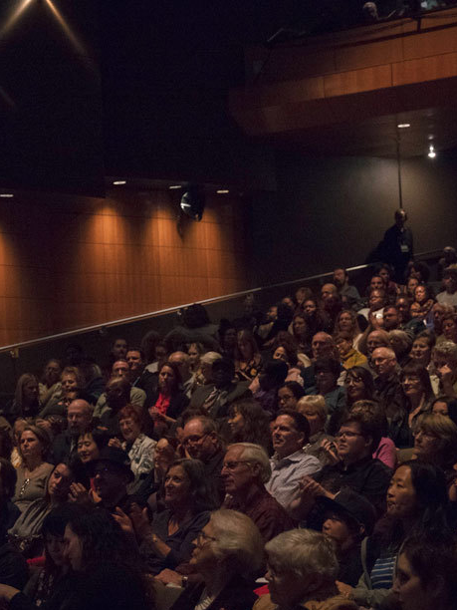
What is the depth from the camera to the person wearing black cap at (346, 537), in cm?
381.2
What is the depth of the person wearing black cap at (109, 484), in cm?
467.2
